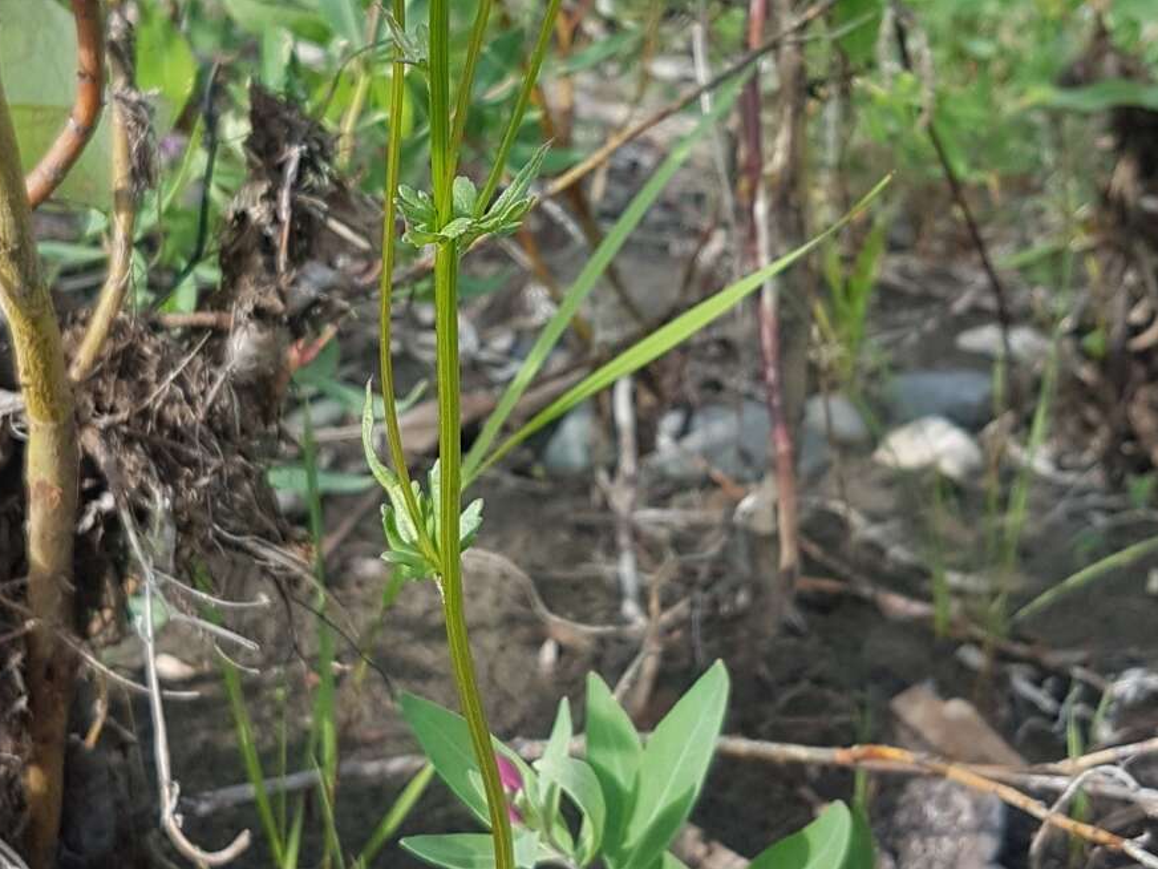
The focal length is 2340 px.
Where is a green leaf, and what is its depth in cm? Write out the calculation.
Position in the image: (673, 338)
Edges: (482, 463), (885, 180)
Span in the image = sqrt((885 - 482)^2 + (463 - 180)^2) = 492 px
Physical span: about 9.8 cm
Distance = focal length * physical span / span in the image = 2340 * 9.8 / 492 = 46.6 cm
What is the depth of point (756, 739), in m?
0.731
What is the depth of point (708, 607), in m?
0.784
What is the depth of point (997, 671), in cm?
78.2
